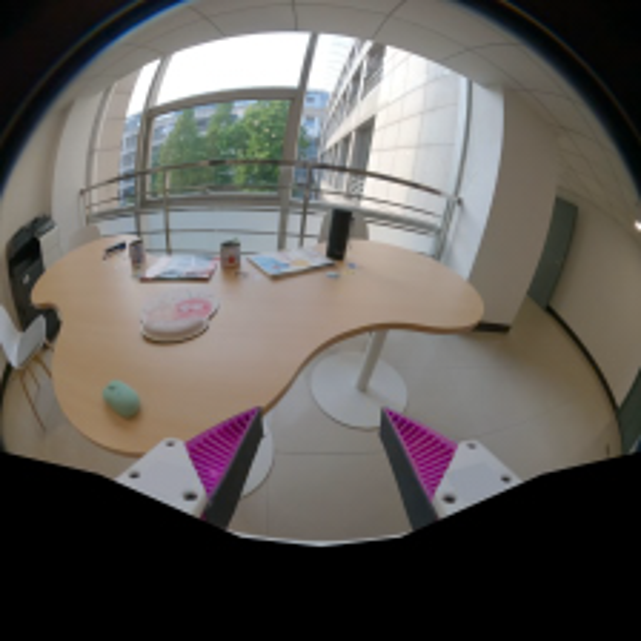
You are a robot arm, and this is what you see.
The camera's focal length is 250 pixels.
**Question:** For the log: distance between the small pale green mouse at (121, 399) and point (304, 339)? It may not be in the frame, in which case answer 'not visible'.
**Answer:** around 41.6 cm

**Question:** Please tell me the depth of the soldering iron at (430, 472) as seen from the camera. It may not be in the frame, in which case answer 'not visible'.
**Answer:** not visible

**Question:** Find a dark cup. Give the pixel, then the depth in centimetres. It may not be in the frame, in which case answer 'not visible'.
**Answer:** (233, 253), 78.8 cm

**Question:** Depth reading at the curved wooden table at (273, 321)? It may not be in the frame, in which case answer 'not visible'.
**Answer:** around 60.9 cm

